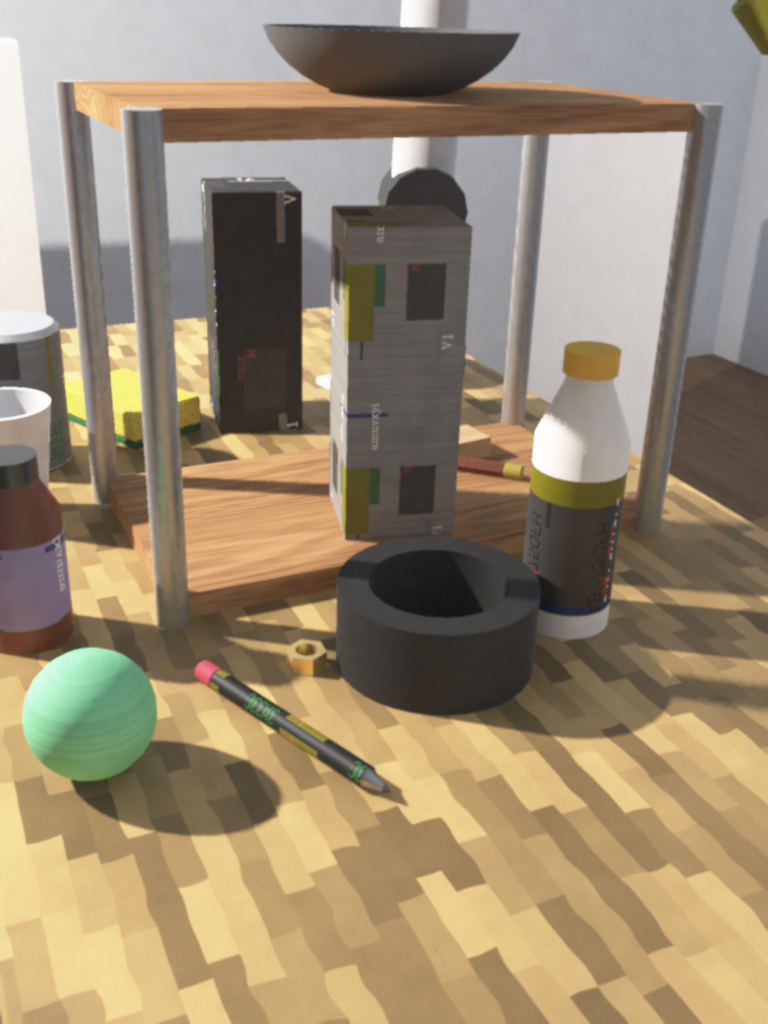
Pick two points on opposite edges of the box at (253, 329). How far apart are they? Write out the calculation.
True size ~ 20.5 cm
Opposite edges: (251, 177), (256, 431)
Apparent size = sqrt((256 - 251)**2 + (431 - 177)**2) = 254 px
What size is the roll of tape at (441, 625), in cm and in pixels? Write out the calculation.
True size ~ 10.5 cm
Opposite edges: (336, 622), (536, 629)
Apparent size = sqrt((536 - 336)**2 + (629 - 622)**2) = 200 px
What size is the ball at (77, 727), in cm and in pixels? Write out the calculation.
True size ~ 5.9 cm
Opposite edges: (42, 763), (138, 666)
Apparent size = sqrt((138 - 42)**2 + (763 - 666)**2) = 136 px
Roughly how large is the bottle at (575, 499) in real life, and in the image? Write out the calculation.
True size ~ 17.0 cm
Opposite edges: (558, 637), (595, 341)
Apparent size = sqrt((595 - 558)**2 + (637 - 341)**2) = 298 px
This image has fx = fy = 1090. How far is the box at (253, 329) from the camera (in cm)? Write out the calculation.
Distance = focal length * true size / apparent size = 1090 * 20.5 / 254 = 88.0 cm
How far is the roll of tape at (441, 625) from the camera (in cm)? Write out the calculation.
Distance = focal length * true size / apparent size = 1090 * 10.5 / 200 = 57.2 cm
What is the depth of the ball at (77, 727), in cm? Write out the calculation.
Distance = focal length * true size / apparent size = 1090 * 5.9 / 136 = 47.3 cm
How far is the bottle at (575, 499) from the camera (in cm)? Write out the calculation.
Distance = focal length * true size / apparent size = 1090 * 17.0 / 298 = 62.2 cm
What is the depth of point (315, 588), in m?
0.667
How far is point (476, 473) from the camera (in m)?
0.807
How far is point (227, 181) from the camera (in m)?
0.874
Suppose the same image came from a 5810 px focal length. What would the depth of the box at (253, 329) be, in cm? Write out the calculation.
Distance = focal length * true size / apparent size = 5810 * 20.5 / 254 = 468.9 cm
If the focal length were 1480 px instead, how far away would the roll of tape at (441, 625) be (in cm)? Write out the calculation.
Distance = focal length * true size / apparent size = 1480 * 10.5 / 200 = 77.7 cm
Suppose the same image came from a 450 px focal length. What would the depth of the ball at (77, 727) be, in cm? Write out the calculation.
Distance = focal length * true size / apparent size = 450 * 5.9 / 136 = 19.5 cm
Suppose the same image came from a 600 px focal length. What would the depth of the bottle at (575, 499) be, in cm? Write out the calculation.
Distance = focal length * true size / apparent size = 600 * 17.0 / 298 = 34.2 cm
